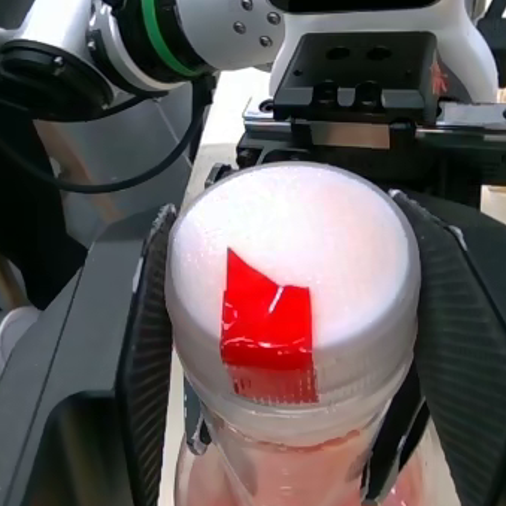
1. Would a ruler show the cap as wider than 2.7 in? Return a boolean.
False
